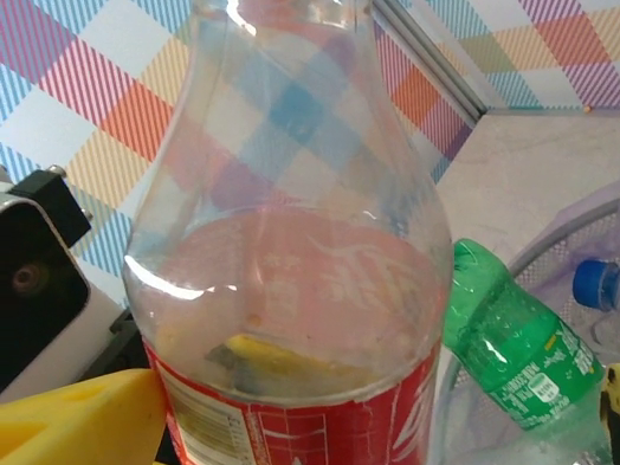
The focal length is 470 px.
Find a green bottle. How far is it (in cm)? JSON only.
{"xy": [527, 360], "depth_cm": 24.9}
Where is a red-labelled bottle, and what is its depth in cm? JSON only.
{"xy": [288, 266], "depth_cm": 7.1}
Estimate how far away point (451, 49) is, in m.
0.863
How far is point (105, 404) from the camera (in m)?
0.075
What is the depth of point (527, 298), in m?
0.265
